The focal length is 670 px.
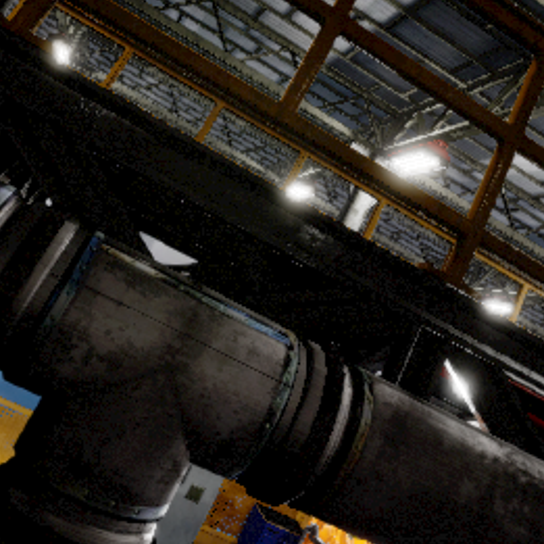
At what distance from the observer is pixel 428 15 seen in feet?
32.5

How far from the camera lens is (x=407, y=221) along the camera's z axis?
22.6 m

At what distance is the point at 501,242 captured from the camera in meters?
2.94

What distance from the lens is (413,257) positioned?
2268 centimetres

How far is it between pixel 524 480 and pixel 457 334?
652 mm

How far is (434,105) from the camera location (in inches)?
496

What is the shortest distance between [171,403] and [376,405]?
665 millimetres

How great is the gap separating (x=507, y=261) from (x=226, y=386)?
151 cm

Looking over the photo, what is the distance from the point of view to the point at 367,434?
7.35 ft

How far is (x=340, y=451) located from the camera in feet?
7.30

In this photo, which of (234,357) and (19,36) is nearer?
(234,357)

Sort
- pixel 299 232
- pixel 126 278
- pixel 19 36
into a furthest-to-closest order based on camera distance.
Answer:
pixel 299 232 → pixel 19 36 → pixel 126 278

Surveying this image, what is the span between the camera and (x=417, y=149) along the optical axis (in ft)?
38.2

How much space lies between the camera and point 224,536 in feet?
41.3

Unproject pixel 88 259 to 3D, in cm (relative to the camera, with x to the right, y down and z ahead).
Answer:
(-52, -6, 204)

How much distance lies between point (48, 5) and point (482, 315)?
7.12ft

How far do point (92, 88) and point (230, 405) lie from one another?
1.24m

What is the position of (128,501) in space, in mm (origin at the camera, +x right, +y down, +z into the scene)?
(-379, 599, 2065)

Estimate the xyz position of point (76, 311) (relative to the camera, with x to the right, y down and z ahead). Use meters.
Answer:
(-0.53, 0.09, 1.99)

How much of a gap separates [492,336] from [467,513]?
0.89 metres

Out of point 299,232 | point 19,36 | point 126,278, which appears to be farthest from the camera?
point 299,232

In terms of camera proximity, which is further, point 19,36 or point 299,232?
point 299,232
